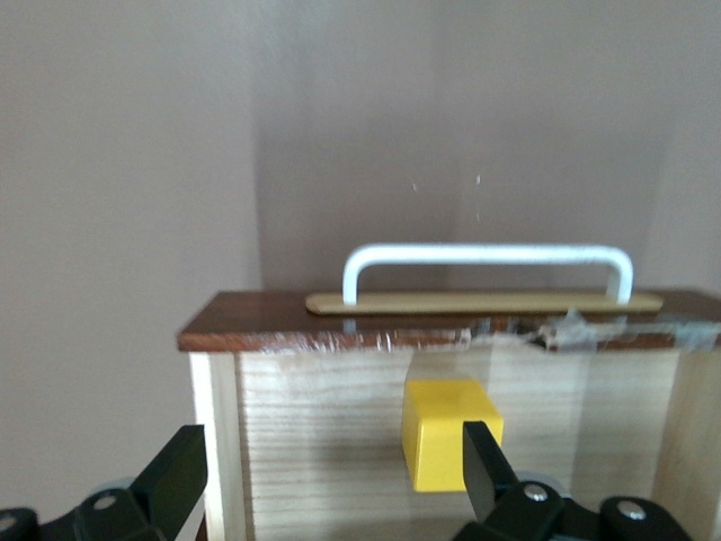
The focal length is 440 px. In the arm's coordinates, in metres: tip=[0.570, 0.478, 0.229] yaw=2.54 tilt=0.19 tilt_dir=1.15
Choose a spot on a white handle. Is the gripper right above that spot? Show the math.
White handle: pixel (484, 255)
Where the gripper would land: (338, 261)
Error right in the picture ~ 0.081 m
Error up in the picture ~ 0.043 m
Picture right, in the arm's axes = (cos(yaw), sin(yaw)) = (cos(2.54), sin(2.54)) = (-0.824, 0.566)
Picture up, in the arm's axes = (-sin(yaw), cos(yaw)) = (-0.566, -0.824)
Move = error right * picture right + error up * picture up = 0.081 * (-0.824, 0.566) + 0.043 * (-0.566, -0.824) = (-0.091, 0.010) m
Target = tip + move = (0.570, 0.478) + (-0.091, 0.010) = (0.479, 0.488) m
Length of the move = sqrt((-0.091)**2 + 0.010**2) = 0.092 m
Lined up (within 0.02 m)? 0.092 >= 0.02, so no
